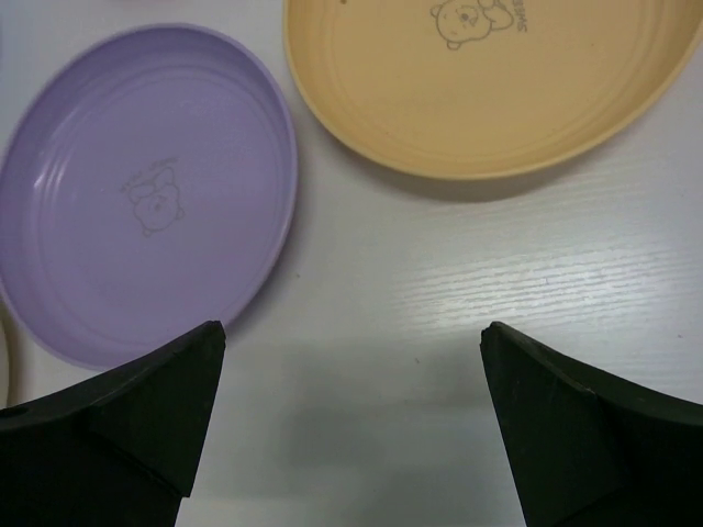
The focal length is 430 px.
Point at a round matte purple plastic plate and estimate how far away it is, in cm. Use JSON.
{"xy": [149, 175], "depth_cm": 26.2}
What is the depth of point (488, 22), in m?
0.224
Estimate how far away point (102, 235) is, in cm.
26.4
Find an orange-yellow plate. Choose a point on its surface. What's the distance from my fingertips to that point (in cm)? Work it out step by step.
Where the fingertips would meet: at (351, 331), depth ≈ 14.9 cm
Orange-yellow plate: at (450, 88), depth ≈ 22.3 cm
Ahead = object depth - fingertip depth = 22.3 - 14.9 = 7.4 cm
Right of the fingertips ≈ 5.0 cm
Down from the fingertips ≈ -11.5 cm
Total distance = sqrt(ahead^2 + right^2 + down^2) = sqrt(7.4^2 + 5.0^2 + (-11.5)^2) = 14.6 cm
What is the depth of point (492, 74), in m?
0.219
